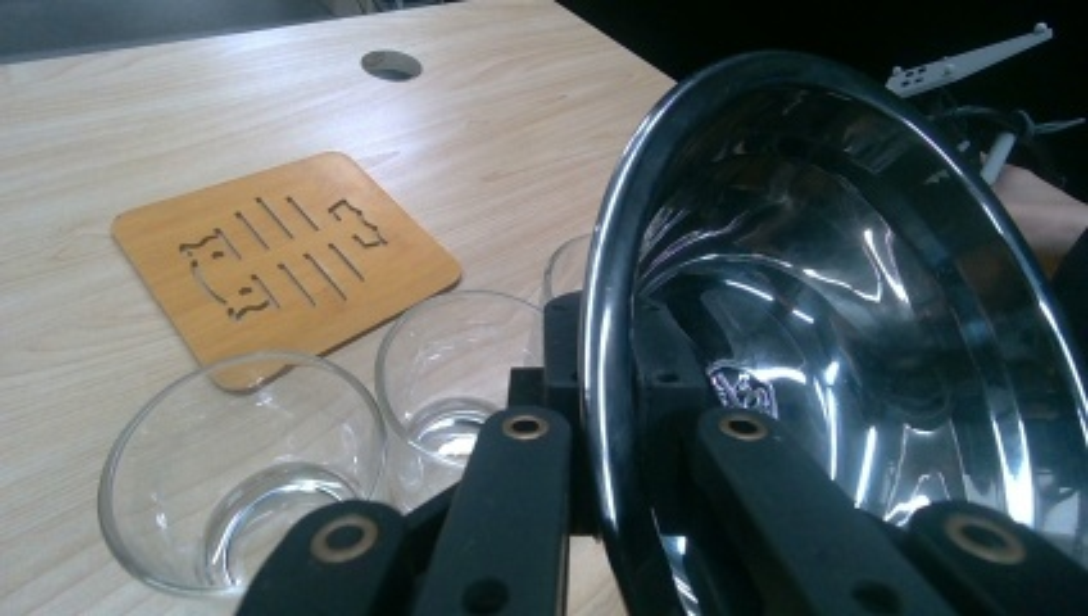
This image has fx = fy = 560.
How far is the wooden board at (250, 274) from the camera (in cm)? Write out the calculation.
Real span ≈ 14.0 cm
Edge pixels: (157, 302), (416, 226)
Apparent span = √((416 − 157)² + (302 − 226)²) = 270 px
Distance = focal length × real span ÷ apparent span = 560 × 14.0 ÷ 270 = 29.0 cm
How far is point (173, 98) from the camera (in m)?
0.377
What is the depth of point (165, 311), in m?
0.271
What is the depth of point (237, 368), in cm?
17.5
